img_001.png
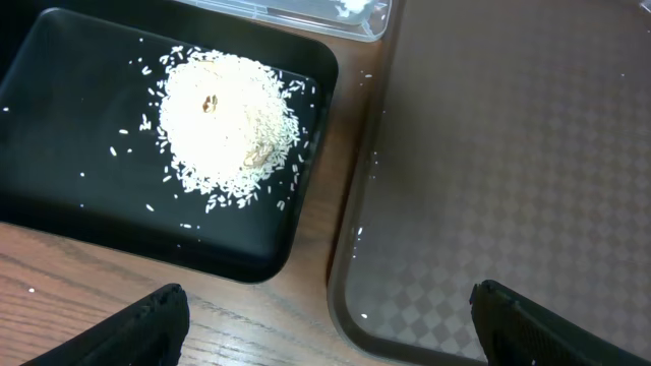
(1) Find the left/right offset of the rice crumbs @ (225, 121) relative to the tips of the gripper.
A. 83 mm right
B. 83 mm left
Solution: B
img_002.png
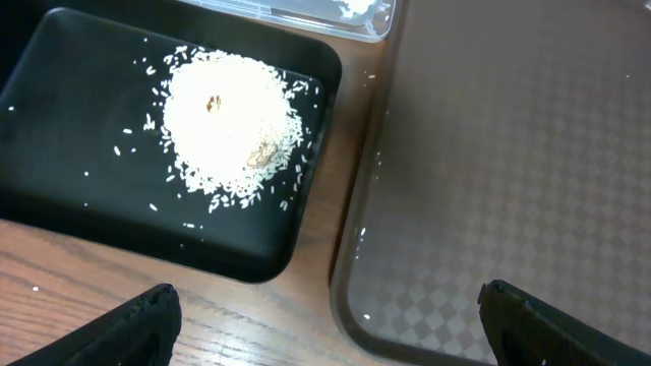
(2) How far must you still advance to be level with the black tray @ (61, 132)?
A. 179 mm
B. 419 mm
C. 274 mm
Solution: A
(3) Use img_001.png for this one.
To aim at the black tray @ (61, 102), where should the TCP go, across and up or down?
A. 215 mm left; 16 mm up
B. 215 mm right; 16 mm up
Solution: A
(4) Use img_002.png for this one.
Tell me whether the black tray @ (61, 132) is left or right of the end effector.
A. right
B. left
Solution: B
